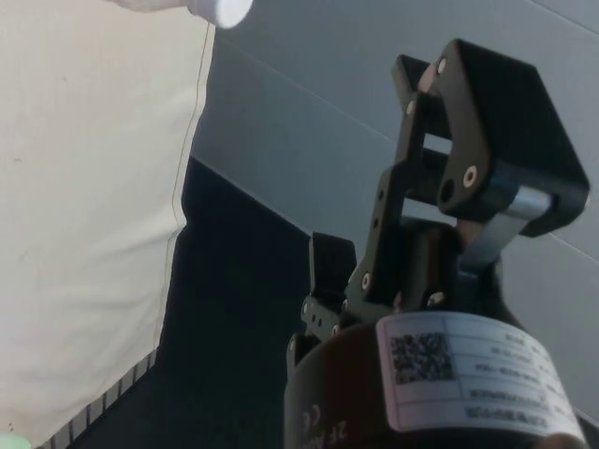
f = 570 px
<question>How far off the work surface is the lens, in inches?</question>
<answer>14.9</answer>
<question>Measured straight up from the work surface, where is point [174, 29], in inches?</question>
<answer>0.0</answer>
